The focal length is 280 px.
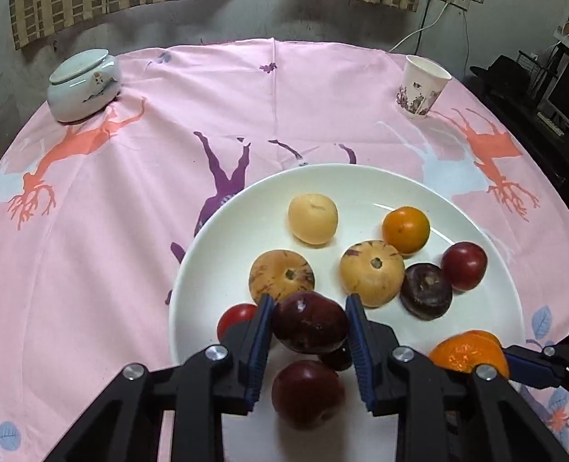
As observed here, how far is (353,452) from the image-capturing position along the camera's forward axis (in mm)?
129

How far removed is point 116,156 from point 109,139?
0.045 m

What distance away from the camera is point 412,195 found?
0.230 meters

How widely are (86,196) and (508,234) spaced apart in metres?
0.457

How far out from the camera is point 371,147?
1.007 feet

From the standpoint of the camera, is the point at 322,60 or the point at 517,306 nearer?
the point at 517,306

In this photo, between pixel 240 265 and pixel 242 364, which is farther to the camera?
pixel 240 265

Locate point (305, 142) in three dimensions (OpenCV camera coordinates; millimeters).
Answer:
(23, -98, 301)

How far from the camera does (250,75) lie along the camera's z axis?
38.9cm

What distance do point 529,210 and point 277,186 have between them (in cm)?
32.5

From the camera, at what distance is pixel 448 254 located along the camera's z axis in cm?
18.9

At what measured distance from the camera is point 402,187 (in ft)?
0.758

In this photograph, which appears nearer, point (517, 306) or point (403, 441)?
point (403, 441)

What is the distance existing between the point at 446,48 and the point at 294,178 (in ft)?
3.903

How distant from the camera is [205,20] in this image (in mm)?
762

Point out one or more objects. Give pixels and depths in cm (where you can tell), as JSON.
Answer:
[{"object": "white plate", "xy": [355, 181], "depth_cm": 23.3}, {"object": "pale yellow fruit", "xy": [312, 225], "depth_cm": 19.7}, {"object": "lidded ceramic jar", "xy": [83, 86]}, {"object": "paper cup", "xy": [423, 88], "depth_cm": 31.4}, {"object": "dark red plum", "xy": [309, 323], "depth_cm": 10.5}]

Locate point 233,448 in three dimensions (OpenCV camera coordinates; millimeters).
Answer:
(-30, 116, 115)

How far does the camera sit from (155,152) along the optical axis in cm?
27.9
